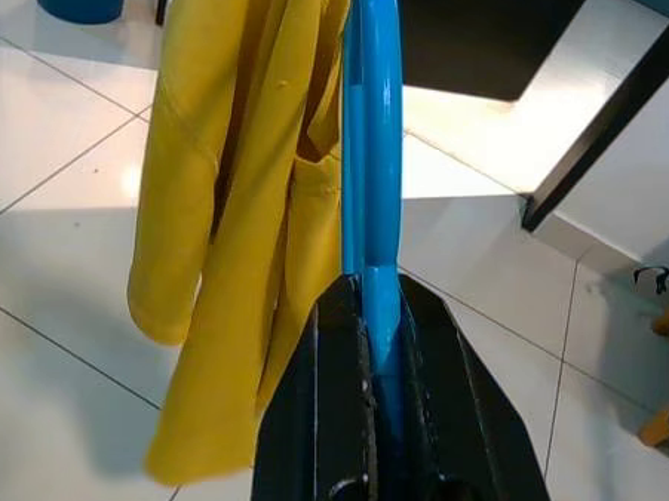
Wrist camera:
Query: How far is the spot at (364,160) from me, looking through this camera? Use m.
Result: 0.089 m
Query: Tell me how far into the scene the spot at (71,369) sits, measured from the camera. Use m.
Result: 0.880 m
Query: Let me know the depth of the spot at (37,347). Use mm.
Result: 878 mm
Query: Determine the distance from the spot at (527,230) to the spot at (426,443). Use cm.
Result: 138.2 cm
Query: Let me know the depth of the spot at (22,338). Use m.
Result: 0.878 m
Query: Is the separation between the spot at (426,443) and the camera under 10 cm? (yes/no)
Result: yes
